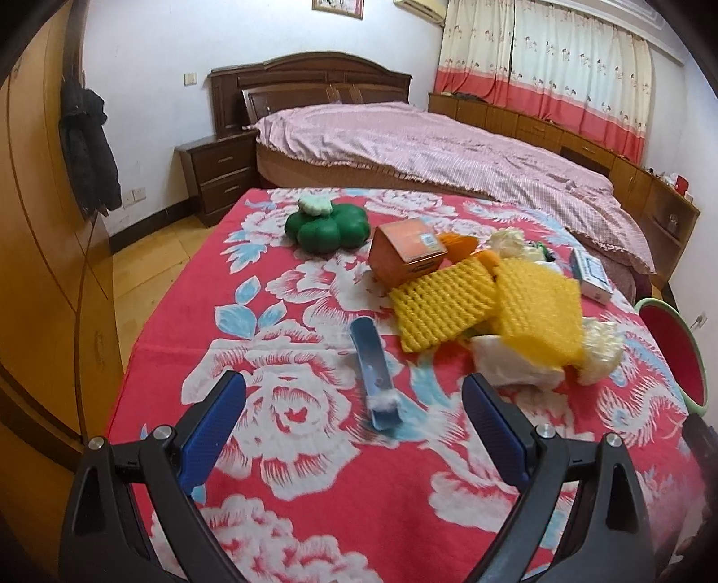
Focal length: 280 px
> If an ultrasonic sensor beside the lens pinged both, which echo would return last: the blue strip or the green flower-shaped toy?
the green flower-shaped toy
> With a dark bar growing down from the image's top, would the green flower-shaped toy stay uncovered longer than the blue strip?
no
